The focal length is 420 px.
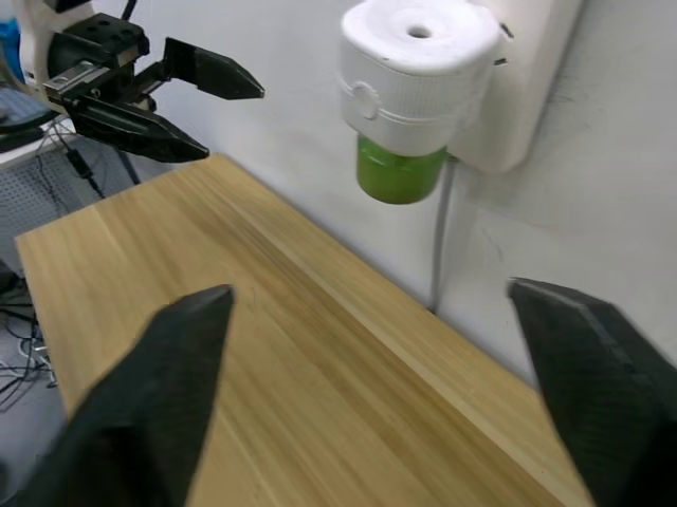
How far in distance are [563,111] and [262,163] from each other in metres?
0.398

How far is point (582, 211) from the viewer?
0.228 meters

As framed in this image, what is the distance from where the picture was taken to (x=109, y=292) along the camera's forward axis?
0.426m

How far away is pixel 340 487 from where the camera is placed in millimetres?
274

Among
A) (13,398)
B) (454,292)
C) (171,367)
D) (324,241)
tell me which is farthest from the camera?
(13,398)

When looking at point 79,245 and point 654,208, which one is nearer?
point 654,208

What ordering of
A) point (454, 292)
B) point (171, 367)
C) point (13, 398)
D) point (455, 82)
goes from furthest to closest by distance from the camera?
1. point (13, 398)
2. point (454, 292)
3. point (455, 82)
4. point (171, 367)

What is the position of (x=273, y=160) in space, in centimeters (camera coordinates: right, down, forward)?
(-8.3, -11.8, 51.2)

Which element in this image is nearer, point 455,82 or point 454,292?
point 455,82

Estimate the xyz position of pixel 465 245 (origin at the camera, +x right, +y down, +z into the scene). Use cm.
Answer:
(9.5, -0.7, 31.3)

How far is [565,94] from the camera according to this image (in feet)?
0.663

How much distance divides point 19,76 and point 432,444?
353mm

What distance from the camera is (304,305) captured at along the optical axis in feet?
1.263

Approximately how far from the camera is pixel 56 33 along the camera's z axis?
0.231 meters

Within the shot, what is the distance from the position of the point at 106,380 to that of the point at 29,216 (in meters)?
1.163

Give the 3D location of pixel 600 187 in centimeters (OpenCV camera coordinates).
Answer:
(13.6, -3.6, 21.4)

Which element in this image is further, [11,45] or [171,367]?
[11,45]

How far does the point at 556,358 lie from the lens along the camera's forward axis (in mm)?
82

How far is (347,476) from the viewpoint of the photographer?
27.9 centimetres

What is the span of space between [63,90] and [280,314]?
0.236 meters

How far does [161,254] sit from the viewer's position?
0.460m

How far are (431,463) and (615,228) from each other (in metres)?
0.190

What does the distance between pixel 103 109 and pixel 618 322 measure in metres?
0.253
